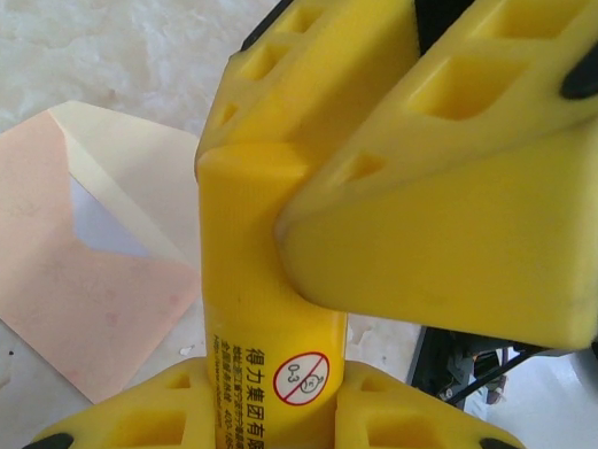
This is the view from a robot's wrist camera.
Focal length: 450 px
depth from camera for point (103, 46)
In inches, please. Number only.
13.3
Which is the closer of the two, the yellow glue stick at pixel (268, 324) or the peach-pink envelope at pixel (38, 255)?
yellow glue stick
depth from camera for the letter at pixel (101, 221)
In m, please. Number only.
0.288
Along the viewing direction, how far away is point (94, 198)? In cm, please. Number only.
29.0
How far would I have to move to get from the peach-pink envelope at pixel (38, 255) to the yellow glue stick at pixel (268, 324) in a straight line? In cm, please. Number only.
23.7
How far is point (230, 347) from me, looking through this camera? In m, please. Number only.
0.072
